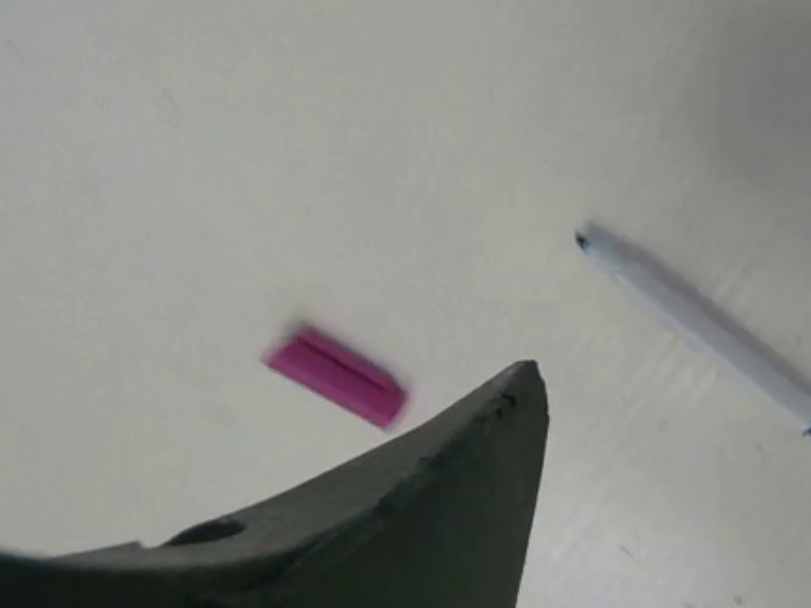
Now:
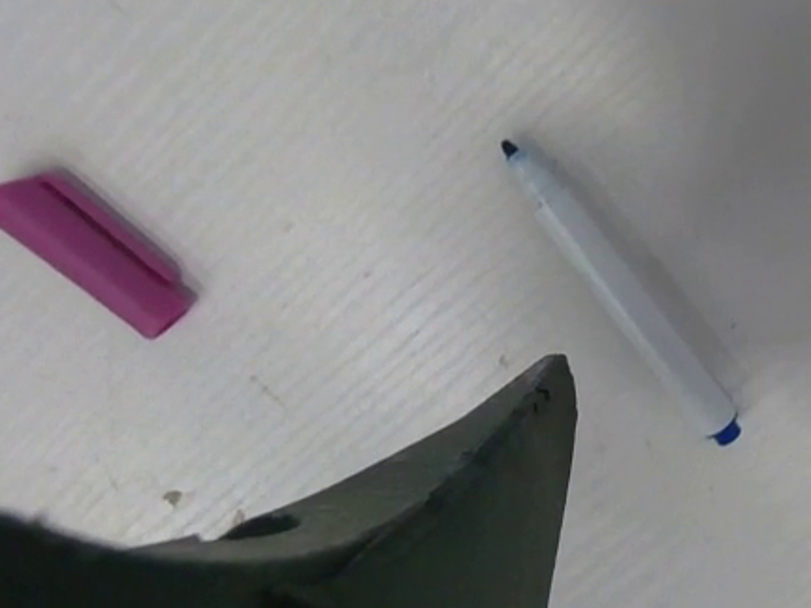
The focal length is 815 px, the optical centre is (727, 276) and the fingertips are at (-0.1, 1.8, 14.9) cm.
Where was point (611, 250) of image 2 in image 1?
[682, 299]
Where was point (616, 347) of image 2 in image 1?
[710, 373]
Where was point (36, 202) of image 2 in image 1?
[299, 355]
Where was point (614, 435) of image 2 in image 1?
[728, 443]
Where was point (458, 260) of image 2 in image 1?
[570, 335]
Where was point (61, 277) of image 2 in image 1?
[327, 395]
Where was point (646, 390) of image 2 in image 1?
[744, 402]
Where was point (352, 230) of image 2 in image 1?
[494, 327]
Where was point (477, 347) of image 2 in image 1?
[600, 398]
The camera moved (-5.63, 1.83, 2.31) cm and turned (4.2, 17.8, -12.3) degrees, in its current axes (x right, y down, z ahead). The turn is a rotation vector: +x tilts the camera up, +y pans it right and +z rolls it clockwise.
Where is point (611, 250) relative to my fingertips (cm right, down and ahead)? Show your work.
Match in image 1: (682, 299)
Lens distortion: small
Corrected for the turn = (682, 299) rotated by (-4.2, -17.8, 12.3) degrees = (405, 323)
Parallax in x = 405 - 611 = -206 px
Pixels from centre = 405 - 727 = -322 px
Depth = (focal length * move right - pixels from centre * move ahead) / parallax = (815 * (-5.63) - (-322) * 2.31) / (-206) = (-4588.45 - (-743.82)) / (-206) = -3844.63 / (-206) = 18.7 cm
Right of the camera = (x - centre x) * depth / focal length = (611 - 727) * 18.7 / 815 = -2.7 cm
Down from the camera = (y - centre y) * depth / focal length = (250 - 276) * 18.7 / 815 = -0.6 cm
From the fingertips = (right, down, depth) - fingertips = (-2.7, -0.6, 18.7) - (-0.1, 1.8, 14.9) = (-2.6, -2.4, 3.8) cm
Between the fingers? no
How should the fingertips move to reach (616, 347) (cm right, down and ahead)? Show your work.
Match in image 1: (710, 373)
Lens distortion: small
Corrected for the turn = (710, 373) rotated by (-4.2, -17.8, 12.3) degrees = (417, 407)
Parallax in x = 417 - 616 = -199 px
Pixels from centre = 417 - 727 = -310 px
Depth = (focal length * move right - pixels from centre * move ahead) / parallax = (815 * (-5.63) - (-310) * 2.31) / (-199) = (-4588.45 - (-716.1)) / (-199) = -3872.35 / (-199) = 19.5 cm
Right of the camera = (x - centre x) * depth / focal length = (616 - 727) * 19.5 / 815 = -2.7 cm
Down from the camera = (y - centre y) * depth / focal length = (347 - 276) * 19.5 / 815 = 1.7 cm
From the fingertips = (right, down, depth) - fingertips = (-2.7, 1.7, 19.5) - (-0.1, 1.8, 14.9) = (-2.6, -0.1, 4.6) cm
Between the fingers? no
